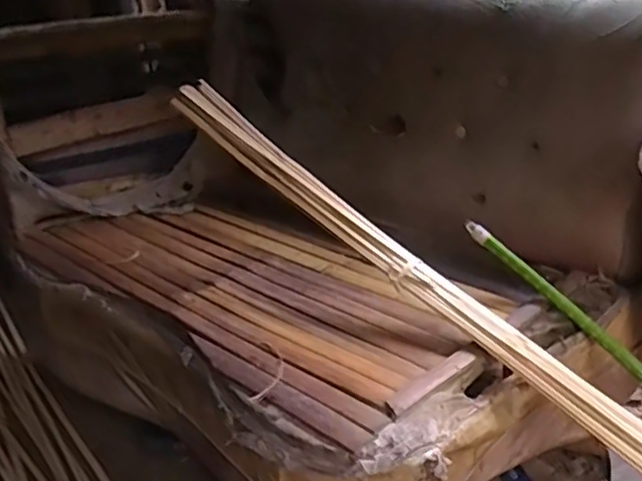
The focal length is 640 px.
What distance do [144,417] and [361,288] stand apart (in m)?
0.466

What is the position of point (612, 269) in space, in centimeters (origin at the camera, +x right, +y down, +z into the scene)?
(46.4, 4.6, 97.5)

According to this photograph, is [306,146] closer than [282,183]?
No

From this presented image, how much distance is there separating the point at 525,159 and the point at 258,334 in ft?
1.705

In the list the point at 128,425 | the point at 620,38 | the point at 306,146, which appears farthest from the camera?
the point at 306,146

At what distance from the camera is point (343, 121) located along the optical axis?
1306 millimetres

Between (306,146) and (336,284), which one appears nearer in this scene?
(336,284)

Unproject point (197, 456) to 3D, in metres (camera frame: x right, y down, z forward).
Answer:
(-0.217, 0.386, 1.135)

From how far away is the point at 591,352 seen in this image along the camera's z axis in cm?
91.1

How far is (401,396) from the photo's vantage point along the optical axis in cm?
71.6

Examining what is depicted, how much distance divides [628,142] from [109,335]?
2.859ft

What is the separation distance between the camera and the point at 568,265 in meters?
1.027

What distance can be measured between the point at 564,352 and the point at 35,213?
3.325 feet

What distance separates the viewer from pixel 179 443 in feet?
3.757

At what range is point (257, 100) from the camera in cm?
149.9

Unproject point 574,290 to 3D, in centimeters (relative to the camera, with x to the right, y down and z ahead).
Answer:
(40.6, 8.1, 98.2)

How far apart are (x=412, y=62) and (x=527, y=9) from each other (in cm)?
22.0

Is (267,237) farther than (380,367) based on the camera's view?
Yes

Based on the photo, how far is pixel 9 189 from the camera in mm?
1303

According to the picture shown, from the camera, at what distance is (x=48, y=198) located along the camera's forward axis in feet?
4.370

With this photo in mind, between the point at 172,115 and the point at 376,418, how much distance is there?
1132 millimetres

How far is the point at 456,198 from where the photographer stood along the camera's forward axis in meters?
1.173

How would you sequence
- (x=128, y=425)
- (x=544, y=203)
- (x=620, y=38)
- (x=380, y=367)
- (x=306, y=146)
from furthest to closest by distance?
(x=306, y=146) > (x=128, y=425) > (x=544, y=203) > (x=620, y=38) > (x=380, y=367)
